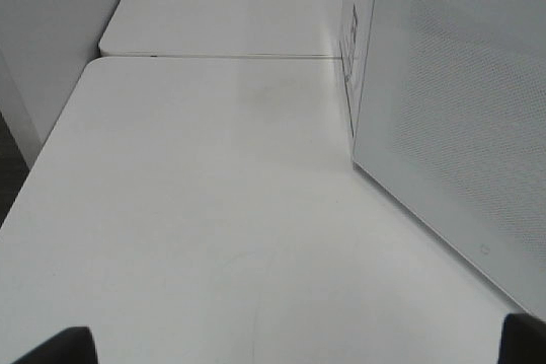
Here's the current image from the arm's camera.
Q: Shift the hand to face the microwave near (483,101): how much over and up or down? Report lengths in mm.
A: For the TCP to aim directly at the microwave, the required in-plane correction is 140 mm right and 24 mm up.
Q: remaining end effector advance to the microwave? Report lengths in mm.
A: The approach depth from the fingertips to the microwave is about 265 mm.
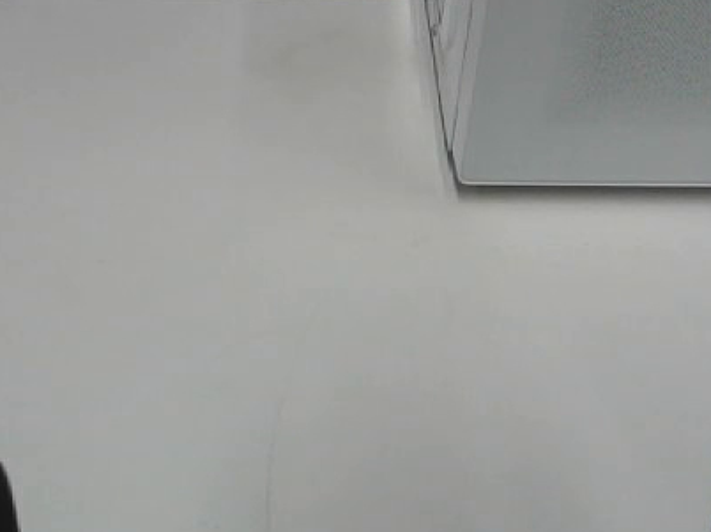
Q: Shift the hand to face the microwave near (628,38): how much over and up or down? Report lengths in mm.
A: For the TCP to aim directly at the microwave, the required in-plane correction is 145 mm right and 27 mm up.
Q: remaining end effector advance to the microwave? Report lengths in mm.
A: The approach depth from the fingertips to the microwave is about 366 mm.
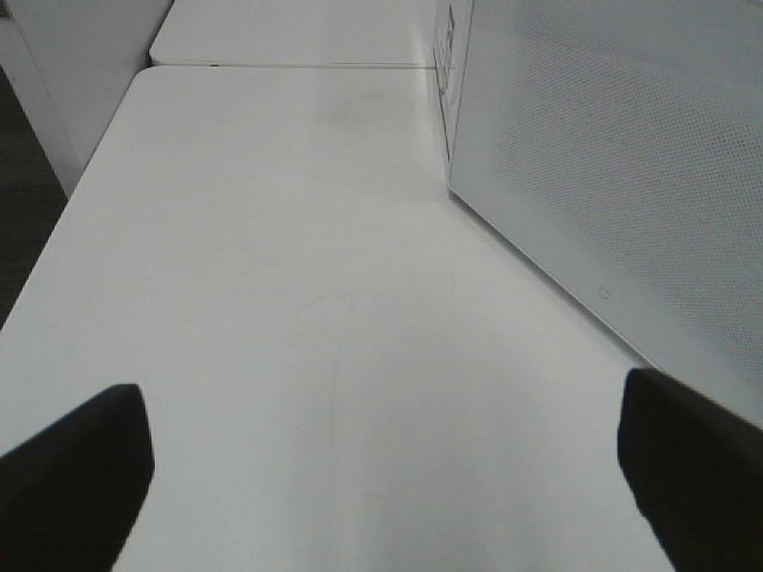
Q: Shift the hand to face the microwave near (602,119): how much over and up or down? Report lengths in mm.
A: For the TCP to aim directly at the microwave, the required in-plane correction is 140 mm right and 24 mm up.
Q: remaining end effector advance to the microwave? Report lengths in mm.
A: The approach depth from the fingertips to the microwave is about 265 mm.
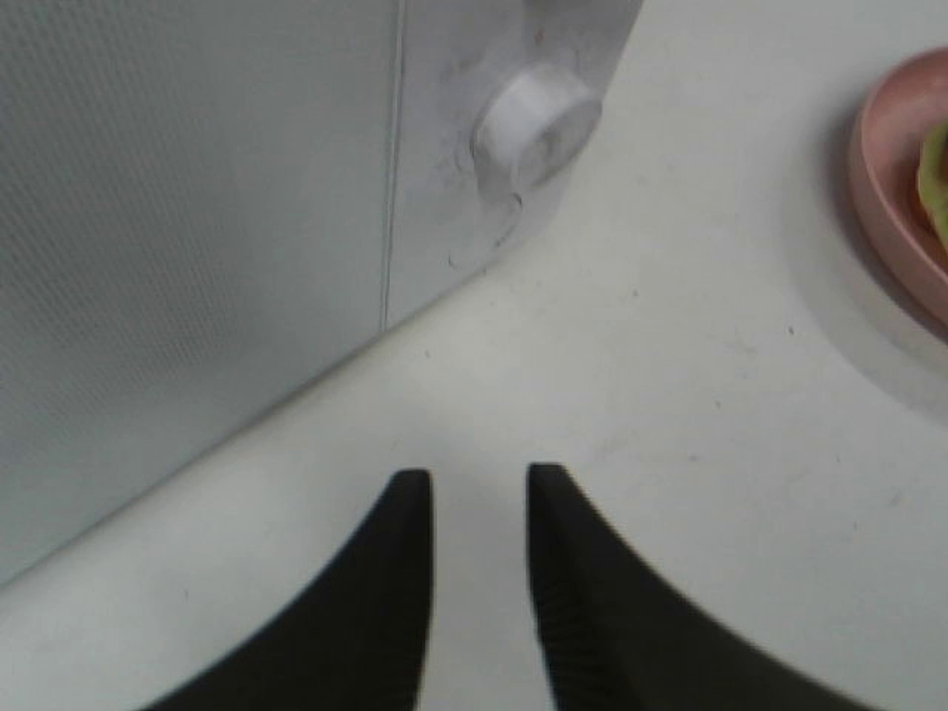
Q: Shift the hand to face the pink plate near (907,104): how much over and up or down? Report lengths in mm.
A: For the TCP to aim directly at the pink plate, the required in-plane correction is 245 mm right and 41 mm up.
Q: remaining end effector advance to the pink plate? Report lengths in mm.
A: The approach depth from the fingertips to the pink plate is about 319 mm.
